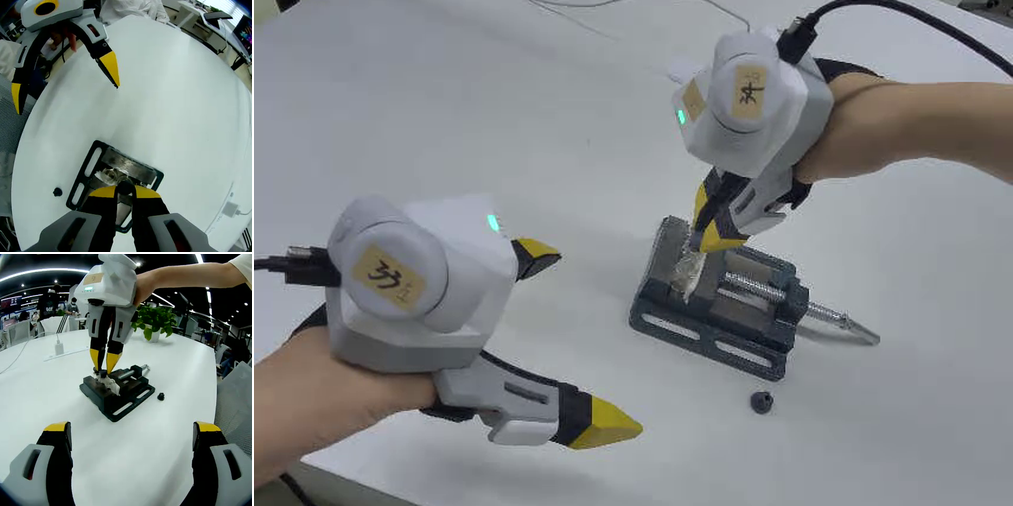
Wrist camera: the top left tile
Operator: How far does the camera sit from the point at (x=56, y=141)?
A: 18.2 cm
B: 8.9 cm
Robot: A
Operator: Check: the point at (x=122, y=220) nearer than 28 cm to camera?
A: No
B: Yes
Robot: B
Operator: Depth of the point at (x=58, y=160) from the viewer?
A: 10.2 cm
B: 29.9 cm
C: 17.5 cm
Robot: C
Operator: Work out how far the point at (x=151, y=127) is from the camera's viewpoint.
A: 10.4 cm
B: 19.5 cm
C: 69.6 cm
D: 36.9 cm
Robot: B
